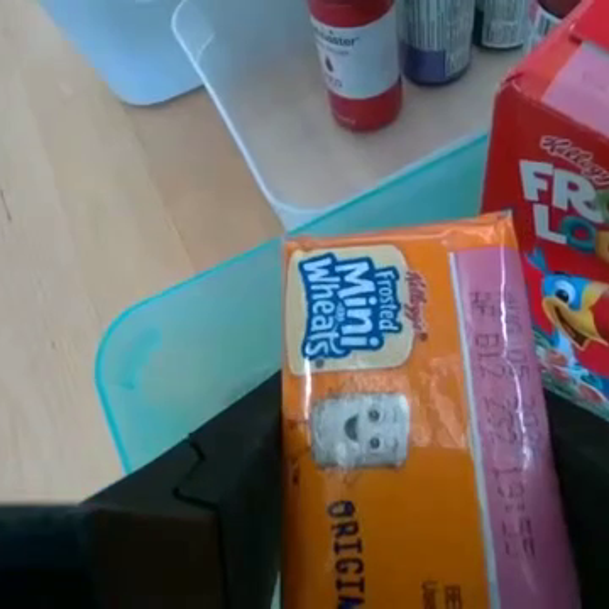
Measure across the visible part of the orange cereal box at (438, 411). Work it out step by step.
Real size ≈ 3.9 cm
Endpoints: (283, 411), (545, 411)
Size in pixels = 545 - 283 = 262 px
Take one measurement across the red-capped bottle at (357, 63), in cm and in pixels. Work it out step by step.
Real size ≈ 3.2 cm
Endpoints: (322, 66), (398, 61)
Size in pixels = sqrt((398 - 322)^2 + (66 - 61)^2) = 76 px
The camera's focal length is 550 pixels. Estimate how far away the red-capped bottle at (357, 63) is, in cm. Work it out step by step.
Distance = focal length * real size / size in pixels = 550 * 3.2 / 76 = 23.2 cm
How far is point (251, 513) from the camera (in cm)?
7.0
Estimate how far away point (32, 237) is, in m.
0.264
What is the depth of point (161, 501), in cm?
5.9
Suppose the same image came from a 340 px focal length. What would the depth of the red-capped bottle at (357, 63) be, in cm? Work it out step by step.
Distance = focal length * real size / size in pixels = 340 * 3.2 / 76 = 14.3 cm
